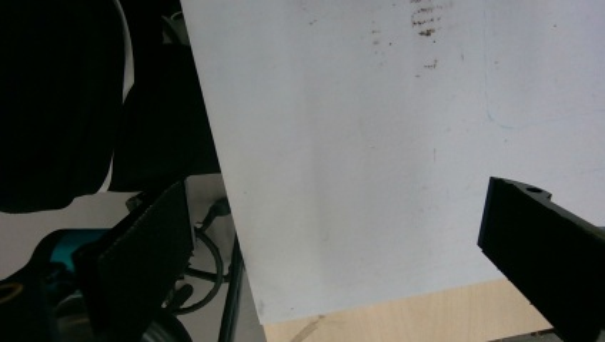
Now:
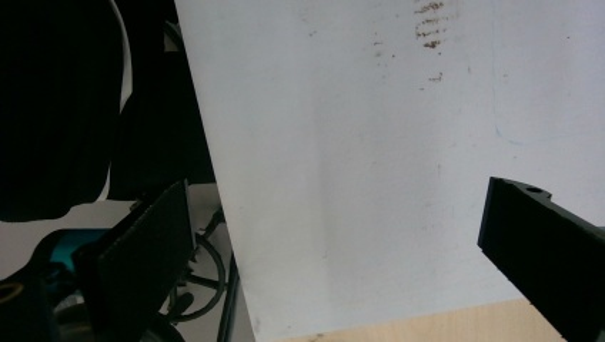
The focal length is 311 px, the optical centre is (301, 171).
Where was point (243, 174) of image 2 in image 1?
[246, 160]
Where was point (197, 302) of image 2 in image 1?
[195, 295]
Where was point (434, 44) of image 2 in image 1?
[429, 33]
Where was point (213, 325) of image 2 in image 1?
[212, 318]
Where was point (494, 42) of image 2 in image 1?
[486, 30]
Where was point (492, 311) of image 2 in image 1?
[486, 289]
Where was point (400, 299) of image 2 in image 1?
[398, 280]
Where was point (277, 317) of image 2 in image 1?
[280, 299]
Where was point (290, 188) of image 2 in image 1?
[292, 174]
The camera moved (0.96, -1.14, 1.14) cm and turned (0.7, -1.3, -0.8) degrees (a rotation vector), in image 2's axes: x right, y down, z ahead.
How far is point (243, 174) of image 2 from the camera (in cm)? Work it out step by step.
Match in image 1: (246, 160)
Lens distortion: small
Without the rotation = (246, 160) rotated by (-0.7, 1.3, 0.8) degrees = (253, 163)
Disparity in y = 163 - 174 = -11 px
Pixels from centre = 163 - 171 = -8 px
Depth = (focal length * move down - pixels from centre * move ahead) / disparity = (311 * (-1.14) - (-8) * 1.14) / (-11) = (-354.54 - (-9.12)) / (-11) = -345.42 / (-11) = 31.4 cm
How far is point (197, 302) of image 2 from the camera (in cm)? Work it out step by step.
Match in image 1: (195, 295)
Lens distortion: small
Without the rotation = (195, 295) rotated by (-0.7, 1.3, 0.8) degrees = (201, 297)
Disparity in y = 297 - 302 = -5 px, too small to triangulate
Depth by eye ≈ 102.6 cm
